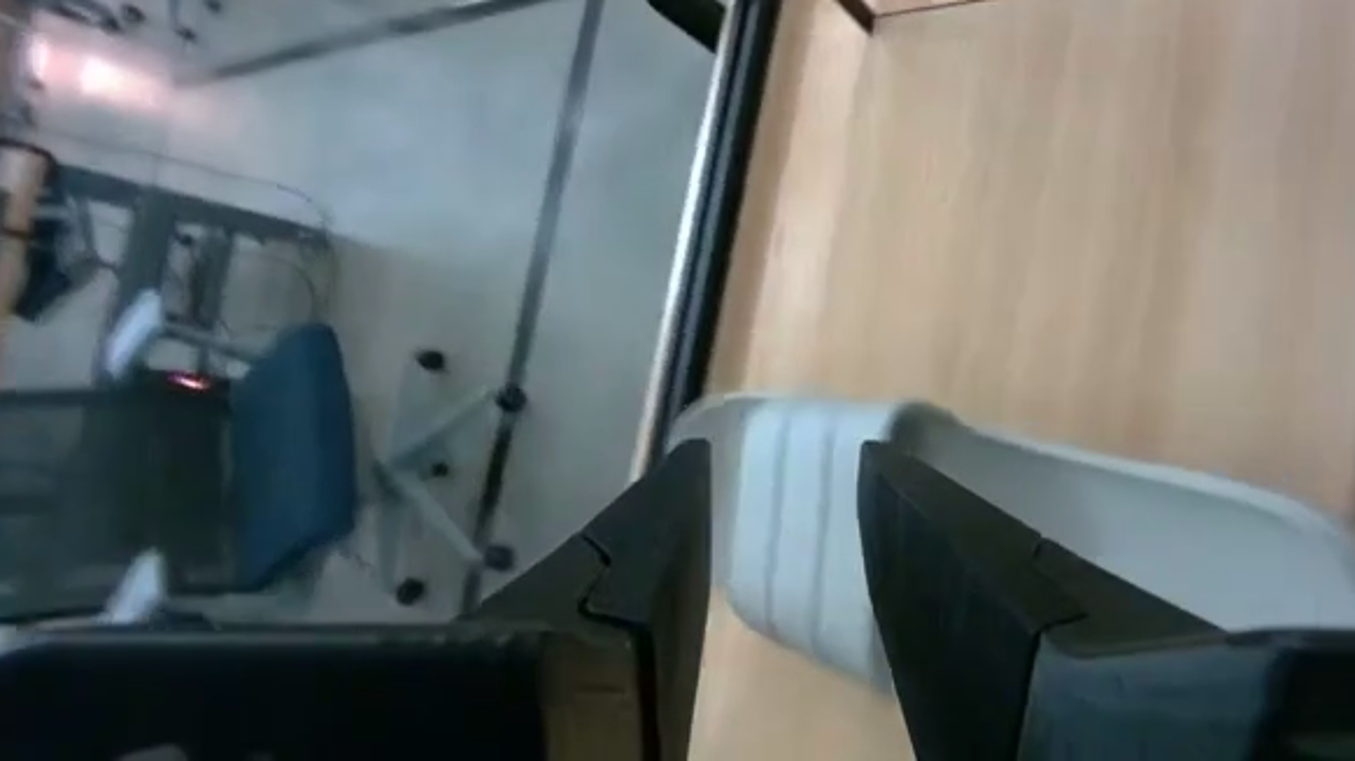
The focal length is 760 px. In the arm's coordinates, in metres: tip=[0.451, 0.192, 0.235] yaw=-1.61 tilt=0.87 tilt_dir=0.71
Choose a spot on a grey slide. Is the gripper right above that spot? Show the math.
Grey slide: pixel (1167, 536)
Where the gripper would land: (1104, 509)
Gap right in the image ≈ 0.017 m
Gap up in the image ≈ -0.008 m
Image right, in the arm's axes = (cos(yaw), sin(yaw)) = (cos(-1.61), sin(-1.61)) = (-0.039, -0.999)
Image up, in the arm's axes = (-sin(yaw), cos(yaw)) = (0.999, -0.039)
Move = gap right × image right + gap up × image up = 0.017 × (-0.039, -0.999) + (-0.008) × (0.999, -0.039) = (-0.009, -0.017) m
Goal = tip + move = (0.451, 0.192) + (-0.009, -0.017) = (0.442, 0.175) m
Distance to move = √((-0.009)² + (-0.017)²) = 0.019 m
Lined up (within 0.02 m)? 0.019 < 0.02, so yes
